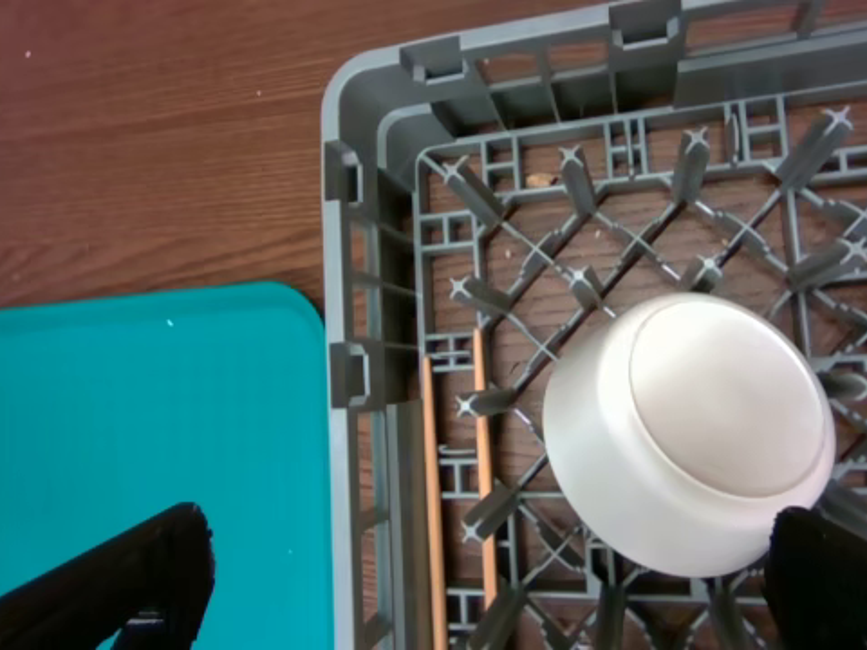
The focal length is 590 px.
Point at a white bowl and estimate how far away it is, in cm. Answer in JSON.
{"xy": [692, 423], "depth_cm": 21.3}
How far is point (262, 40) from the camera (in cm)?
41.2
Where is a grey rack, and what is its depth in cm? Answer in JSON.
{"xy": [430, 127], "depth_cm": 32.3}
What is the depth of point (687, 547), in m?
0.214
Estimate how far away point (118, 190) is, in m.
0.432
